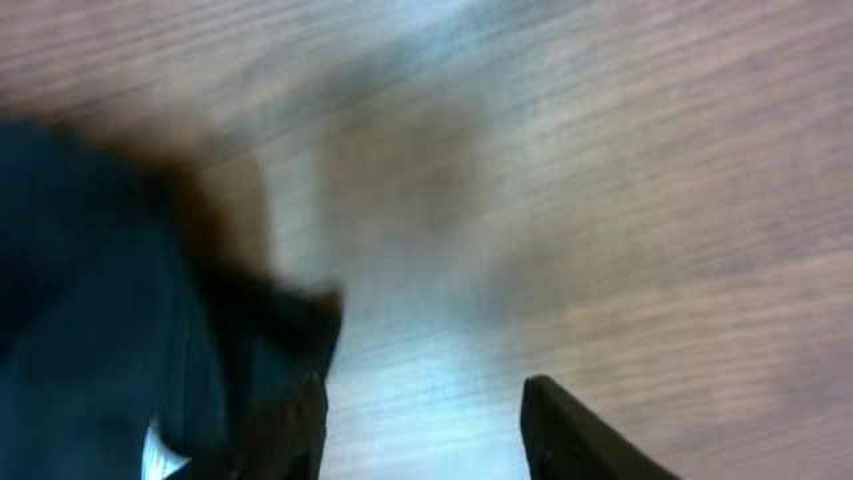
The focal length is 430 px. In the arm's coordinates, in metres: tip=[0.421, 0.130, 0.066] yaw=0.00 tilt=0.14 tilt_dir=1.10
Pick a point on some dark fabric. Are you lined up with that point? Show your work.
Dark fabric: pixel (147, 335)
Spot straight below the gripper: (411, 276)
Offset right in the image ≈ -0.096 m
Offset up in the image ≈ -0.019 m
Image right, in the arm's axes = (cos(yaw), sin(yaw)) = (cos(0.00), sin(0.00)) = (1.000, 0.000)
Image up, in the arm's axes = (-sin(yaw), cos(yaw)) = (0.000, 1.000)
Move = offset right · image right + offset up · image up = -0.096 · (1.000, 0.000) + (-0.019) · (0.000, 1.000) = (-0.096, -0.019) m
Target = tip + move = (0.421, 0.130) + (-0.096, -0.019) = (0.325, 0.111) m
Length of the move = √((-0.096)² + (-0.019)²) = 0.098 m
Lined up (within 0.02 m)? 0.098 ≥ 0.02, so no
